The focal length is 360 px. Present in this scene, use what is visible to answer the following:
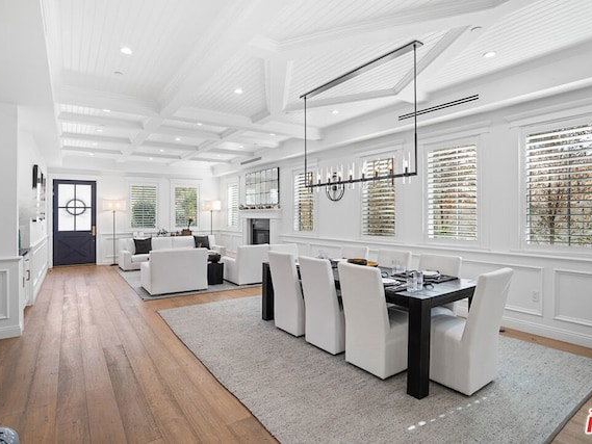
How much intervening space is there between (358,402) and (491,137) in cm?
350

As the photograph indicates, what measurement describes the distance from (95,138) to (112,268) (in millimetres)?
3385

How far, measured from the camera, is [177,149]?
26.8 feet

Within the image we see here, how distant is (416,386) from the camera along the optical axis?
256cm

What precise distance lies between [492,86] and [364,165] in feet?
7.56

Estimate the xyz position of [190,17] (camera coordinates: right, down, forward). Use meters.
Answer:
(-0.85, -1.66, 2.91)

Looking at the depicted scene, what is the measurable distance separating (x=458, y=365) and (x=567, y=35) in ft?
9.90

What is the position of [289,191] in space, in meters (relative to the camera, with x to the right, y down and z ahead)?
(-0.14, -0.68, 8.00)

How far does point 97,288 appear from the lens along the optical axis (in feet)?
21.4

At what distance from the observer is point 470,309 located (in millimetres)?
2516

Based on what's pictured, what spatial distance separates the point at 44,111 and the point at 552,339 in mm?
6408

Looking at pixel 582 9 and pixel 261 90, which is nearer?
pixel 582 9

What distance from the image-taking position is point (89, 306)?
5262 millimetres

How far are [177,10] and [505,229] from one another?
4065 mm

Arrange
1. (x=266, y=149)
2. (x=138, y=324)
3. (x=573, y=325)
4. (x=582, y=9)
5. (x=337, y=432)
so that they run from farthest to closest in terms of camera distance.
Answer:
(x=266, y=149)
(x=138, y=324)
(x=573, y=325)
(x=582, y=9)
(x=337, y=432)

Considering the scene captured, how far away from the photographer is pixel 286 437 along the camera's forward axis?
2140 millimetres

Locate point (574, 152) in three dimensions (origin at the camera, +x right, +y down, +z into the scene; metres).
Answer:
(2.88, -0.72, 3.63)

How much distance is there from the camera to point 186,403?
2547 mm

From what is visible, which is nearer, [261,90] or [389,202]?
[261,90]

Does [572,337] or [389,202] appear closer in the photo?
[572,337]

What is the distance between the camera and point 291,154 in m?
7.36

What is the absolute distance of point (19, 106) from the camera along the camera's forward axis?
420cm

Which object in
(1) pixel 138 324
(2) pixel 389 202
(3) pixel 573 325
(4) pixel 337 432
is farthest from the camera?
(2) pixel 389 202
